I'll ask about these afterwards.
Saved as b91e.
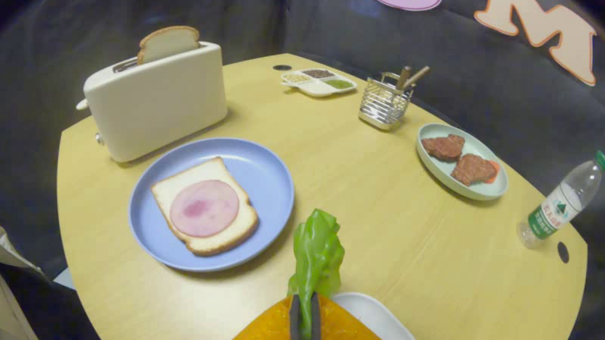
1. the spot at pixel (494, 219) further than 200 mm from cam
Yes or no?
Yes.
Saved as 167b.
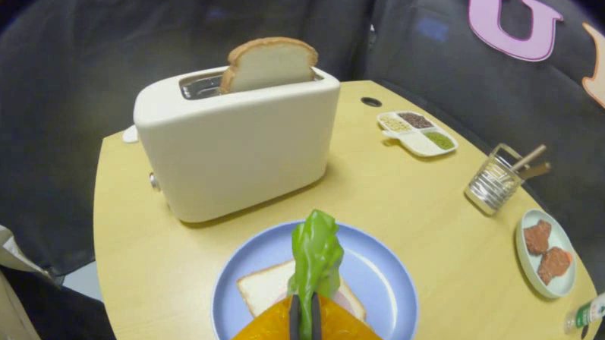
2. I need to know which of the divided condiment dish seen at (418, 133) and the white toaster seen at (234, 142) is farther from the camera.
The divided condiment dish.
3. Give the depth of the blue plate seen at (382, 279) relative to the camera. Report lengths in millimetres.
Roughly 233 mm.
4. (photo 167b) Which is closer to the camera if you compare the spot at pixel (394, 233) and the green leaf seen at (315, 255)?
The green leaf seen at (315, 255).
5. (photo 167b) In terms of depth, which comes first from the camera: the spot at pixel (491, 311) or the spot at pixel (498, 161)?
The spot at pixel (491, 311).
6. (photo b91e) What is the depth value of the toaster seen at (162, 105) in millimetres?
Roughly 318 mm.
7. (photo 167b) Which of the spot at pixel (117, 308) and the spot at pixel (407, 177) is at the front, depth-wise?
The spot at pixel (117, 308).
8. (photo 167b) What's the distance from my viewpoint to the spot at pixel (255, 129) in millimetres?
Roughly 227 mm.
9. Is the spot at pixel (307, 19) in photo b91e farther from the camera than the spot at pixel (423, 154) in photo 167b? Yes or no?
Yes.
